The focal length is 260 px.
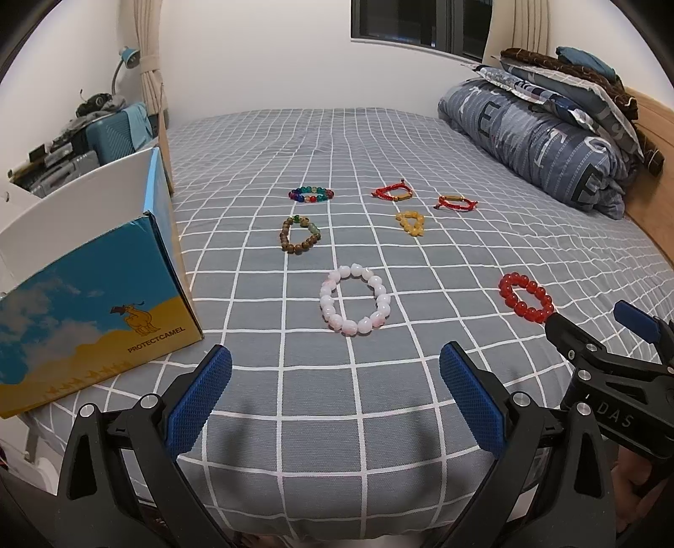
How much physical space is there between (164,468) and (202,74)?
1.46 meters

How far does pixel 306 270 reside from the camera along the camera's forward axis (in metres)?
0.25

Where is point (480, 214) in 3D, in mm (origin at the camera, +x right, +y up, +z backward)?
(238, 101, -367)

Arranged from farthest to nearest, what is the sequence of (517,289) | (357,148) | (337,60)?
(337,60)
(357,148)
(517,289)

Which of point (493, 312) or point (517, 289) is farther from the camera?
point (517, 289)

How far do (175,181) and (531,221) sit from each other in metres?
0.76

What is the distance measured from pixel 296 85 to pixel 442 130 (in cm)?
69.8

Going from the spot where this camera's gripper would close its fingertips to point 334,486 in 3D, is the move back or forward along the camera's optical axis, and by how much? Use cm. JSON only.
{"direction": "back", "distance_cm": 1.9}

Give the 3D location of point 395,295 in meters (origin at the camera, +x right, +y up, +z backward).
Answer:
(0.054, -0.017, -0.227)

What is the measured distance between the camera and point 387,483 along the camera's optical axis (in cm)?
11.1

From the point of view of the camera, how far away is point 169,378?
0.513 feet

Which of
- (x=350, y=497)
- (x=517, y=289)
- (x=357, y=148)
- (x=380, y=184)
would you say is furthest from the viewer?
(x=357, y=148)

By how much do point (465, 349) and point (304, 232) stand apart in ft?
0.70

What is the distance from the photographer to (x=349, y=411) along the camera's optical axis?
0.14m

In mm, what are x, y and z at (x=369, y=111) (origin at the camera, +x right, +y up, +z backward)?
(159, 759, -1011)

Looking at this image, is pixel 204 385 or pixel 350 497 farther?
pixel 350 497

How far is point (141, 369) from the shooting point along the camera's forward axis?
157mm

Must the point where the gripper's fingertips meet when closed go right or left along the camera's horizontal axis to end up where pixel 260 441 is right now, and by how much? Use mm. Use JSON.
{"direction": "left", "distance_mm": 45}

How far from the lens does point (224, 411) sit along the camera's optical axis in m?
0.14

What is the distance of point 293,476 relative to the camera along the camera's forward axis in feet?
0.38

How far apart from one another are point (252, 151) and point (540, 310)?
763 mm

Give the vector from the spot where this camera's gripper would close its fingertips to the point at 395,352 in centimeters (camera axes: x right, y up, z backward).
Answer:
(4.4, -2.0, -4.8)

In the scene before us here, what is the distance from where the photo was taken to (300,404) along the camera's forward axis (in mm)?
148

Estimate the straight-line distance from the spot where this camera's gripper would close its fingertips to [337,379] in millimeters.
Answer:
45

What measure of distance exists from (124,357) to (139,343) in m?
0.02

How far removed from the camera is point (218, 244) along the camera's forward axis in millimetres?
281

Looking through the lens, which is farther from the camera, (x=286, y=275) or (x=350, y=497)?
(x=286, y=275)
